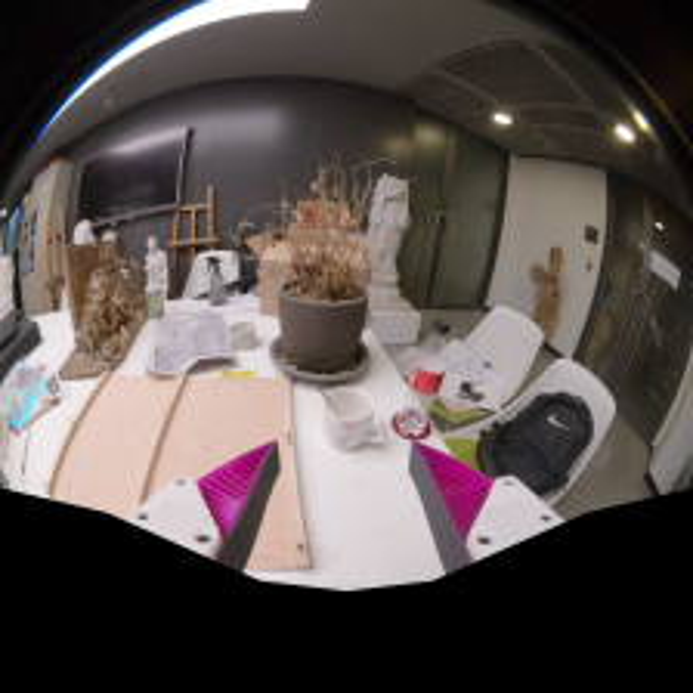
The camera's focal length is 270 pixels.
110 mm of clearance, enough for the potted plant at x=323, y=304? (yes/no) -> no
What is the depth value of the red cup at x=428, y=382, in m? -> It's roughly 0.453 m from the lens.
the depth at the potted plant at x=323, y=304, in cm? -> Depth: 56.8 cm.
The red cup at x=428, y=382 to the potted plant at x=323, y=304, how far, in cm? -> Somewhere around 26.9 cm.
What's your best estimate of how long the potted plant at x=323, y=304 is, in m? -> Roughly 0.312 m.
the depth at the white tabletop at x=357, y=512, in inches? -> Estimated at 14.3 in.
